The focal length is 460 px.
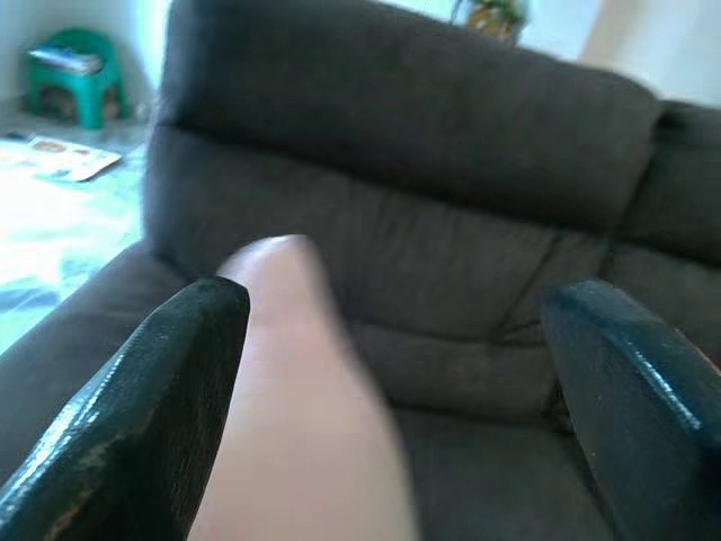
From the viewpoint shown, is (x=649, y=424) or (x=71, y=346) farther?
(x=71, y=346)

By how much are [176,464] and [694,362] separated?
75 millimetres

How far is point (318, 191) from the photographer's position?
601 mm

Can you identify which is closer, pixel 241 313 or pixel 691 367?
pixel 691 367

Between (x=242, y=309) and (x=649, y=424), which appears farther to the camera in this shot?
(x=242, y=309)

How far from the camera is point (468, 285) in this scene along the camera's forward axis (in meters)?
0.645

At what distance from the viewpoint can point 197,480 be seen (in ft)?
0.235

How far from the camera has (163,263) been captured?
623 millimetres

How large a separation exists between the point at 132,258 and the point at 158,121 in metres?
0.190

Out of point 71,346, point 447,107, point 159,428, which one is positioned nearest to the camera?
point 159,428

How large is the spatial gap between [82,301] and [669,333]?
59.7 centimetres

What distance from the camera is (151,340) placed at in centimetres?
6.7

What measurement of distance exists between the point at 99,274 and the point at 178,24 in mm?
332

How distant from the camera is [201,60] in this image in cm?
54.9

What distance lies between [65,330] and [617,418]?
1.796 ft

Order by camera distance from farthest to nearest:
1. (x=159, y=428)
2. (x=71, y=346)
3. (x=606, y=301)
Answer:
(x=71, y=346) → (x=606, y=301) → (x=159, y=428)

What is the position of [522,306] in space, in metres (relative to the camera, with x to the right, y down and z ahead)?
(0.237, 0.060, 0.671)

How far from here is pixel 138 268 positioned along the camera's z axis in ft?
1.977

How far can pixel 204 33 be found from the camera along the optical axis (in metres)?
0.542

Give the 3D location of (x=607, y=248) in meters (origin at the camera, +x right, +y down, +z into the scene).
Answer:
(0.380, -0.027, 0.697)

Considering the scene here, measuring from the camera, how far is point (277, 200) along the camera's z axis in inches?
23.25

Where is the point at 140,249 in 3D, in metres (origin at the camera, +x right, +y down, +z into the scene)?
(-0.314, -0.023, 0.641)

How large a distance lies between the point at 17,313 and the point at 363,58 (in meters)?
1.181
